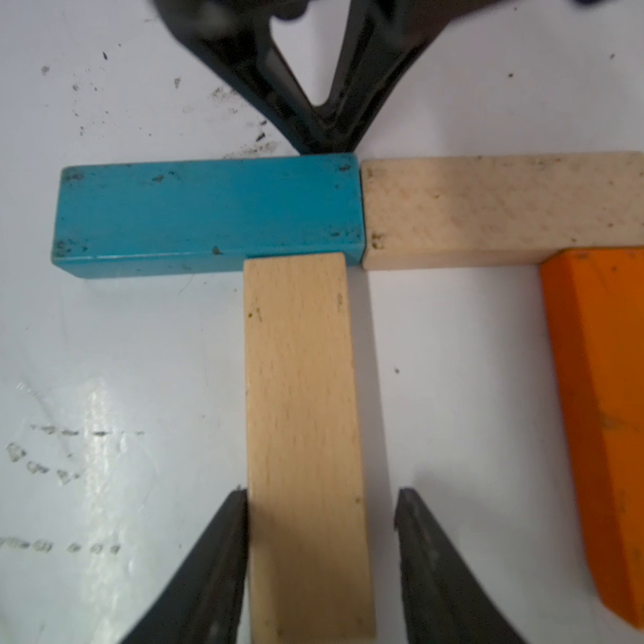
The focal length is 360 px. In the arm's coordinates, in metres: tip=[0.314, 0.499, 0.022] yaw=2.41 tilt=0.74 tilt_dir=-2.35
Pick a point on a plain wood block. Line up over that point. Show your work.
Plain wood block: pixel (304, 435)
Going straight down, the gripper lands at: (322, 514)
Gap right in the picture ≈ -0.005 m
Gap up in the picture ≈ 0.018 m
Picture right, in the arm's axes = (cos(yaw), sin(yaw)) = (cos(2.41), sin(2.41)) = (-0.744, 0.668)
Picture up, in the arm's axes = (-sin(yaw), cos(yaw)) = (-0.668, -0.744)
Move = gap right * picture right + gap up * picture up = -0.005 * (-0.744, 0.668) + 0.018 * (-0.668, -0.744) = (-0.008, -0.017) m
Target = tip + move = (0.314, 0.499) + (-0.008, -0.017) = (0.306, 0.482) m
Distance to move = sqrt((-0.008)^2 + (-0.017)^2) = 0.019 m
Lined up already (within 0.02 m)? 0.019 < 0.02, so yes
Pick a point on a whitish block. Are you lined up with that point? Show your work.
Whitish block: pixel (508, 210)
Going straight down, the gripper lands at: (322, 514)
Gap right in the picture ≈ 0.055 m
Gap up in the picture ≈ 0.078 m
Picture right, in the arm's axes = (cos(yaw), sin(yaw)) = (cos(2.41), sin(2.41)) = (-0.744, 0.668)
Picture up, in the arm's axes = (-sin(yaw), cos(yaw)) = (-0.668, -0.744)
Move = gap right * picture right + gap up * picture up = 0.055 * (-0.744, 0.668) + 0.078 * (-0.668, -0.744) = (-0.093, -0.021) m
Target = tip + move = (0.314, 0.499) + (-0.093, -0.021) = (0.221, 0.478) m
Distance to move = sqrt((-0.093)^2 + (-0.021)^2) = 0.095 m
Lined up (within 0.02 m)? 0.095 >= 0.02, so no
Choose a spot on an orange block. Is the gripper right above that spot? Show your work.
Orange block: pixel (642, 435)
Going straight down, the gripper lands at: (322, 514)
Gap right in the picture ≈ 0.082 m
Gap up in the picture ≈ 0.019 m
Picture right, in the arm's axes = (cos(yaw), sin(yaw)) = (cos(2.41), sin(2.41)) = (-0.744, 0.668)
Picture up, in the arm's axes = (-sin(yaw), cos(yaw)) = (-0.668, -0.744)
Move = gap right * picture right + gap up * picture up = 0.082 * (-0.744, 0.668) + 0.019 * (-0.668, -0.744) = (-0.074, 0.041) m
Target = tip + move = (0.314, 0.499) + (-0.074, 0.041) = (0.240, 0.540) m
Distance to move = sqrt((-0.074)^2 + 0.041^2) = 0.085 m
Lined up (within 0.02 m)? 0.085 >= 0.02, so no
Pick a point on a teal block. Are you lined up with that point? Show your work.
Teal block: pixel (207, 215)
Going straight down, the gripper lands at: (322, 514)
Gap right in the picture ≈ -0.034 m
Gap up in the picture ≈ 0.075 m
Picture right, in the arm's axes = (cos(yaw), sin(yaw)) = (cos(2.41), sin(2.41)) = (-0.744, 0.668)
Picture up, in the arm's axes = (-sin(yaw), cos(yaw)) = (-0.668, -0.744)
Move = gap right * picture right + gap up * picture up = -0.034 * (-0.744, 0.668) + 0.075 * (-0.668, -0.744) = (-0.025, -0.079) m
Target = tip + move = (0.314, 0.499) + (-0.025, -0.079) = (0.289, 0.420) m
Distance to move = sqrt((-0.025)^2 + (-0.079)^2) = 0.083 m
Lined up (within 0.02 m)? 0.083 >= 0.02, so no
